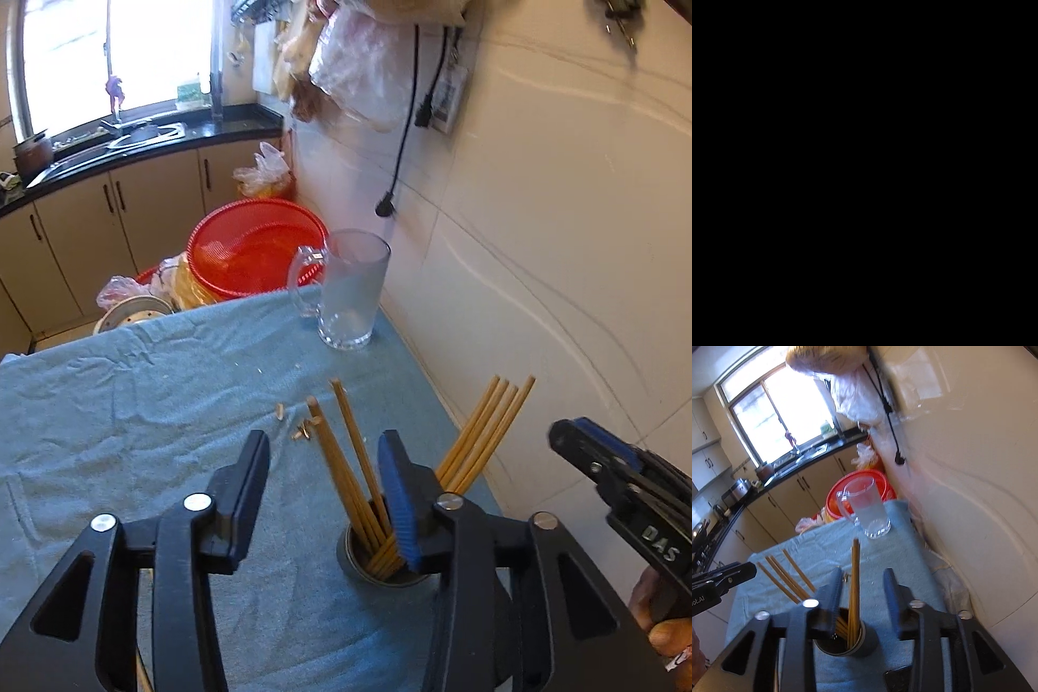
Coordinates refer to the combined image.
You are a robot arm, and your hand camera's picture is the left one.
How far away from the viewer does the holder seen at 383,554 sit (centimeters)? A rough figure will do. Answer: The camera is 21cm from the holder seen at 383,554.
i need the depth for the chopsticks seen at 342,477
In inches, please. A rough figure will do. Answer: It's roughly 7in from the lens.
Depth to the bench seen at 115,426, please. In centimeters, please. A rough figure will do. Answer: Around 33cm.
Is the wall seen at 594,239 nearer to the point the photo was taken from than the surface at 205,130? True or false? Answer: true
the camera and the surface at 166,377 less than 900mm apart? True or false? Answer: true
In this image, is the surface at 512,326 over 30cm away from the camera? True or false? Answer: true
